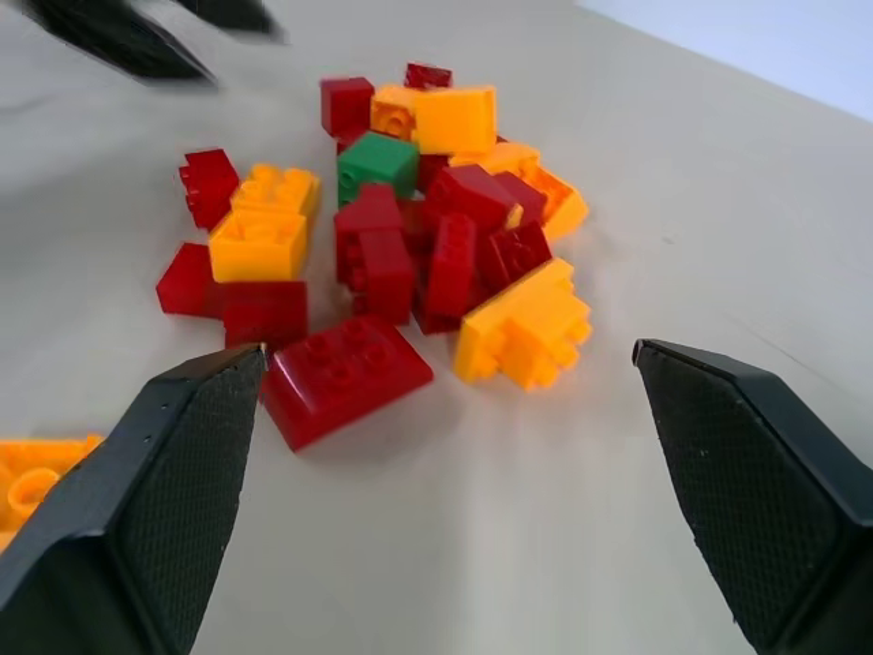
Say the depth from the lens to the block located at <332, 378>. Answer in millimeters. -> 186
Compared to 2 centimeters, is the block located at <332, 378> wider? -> yes
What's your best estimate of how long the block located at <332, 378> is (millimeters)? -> 56
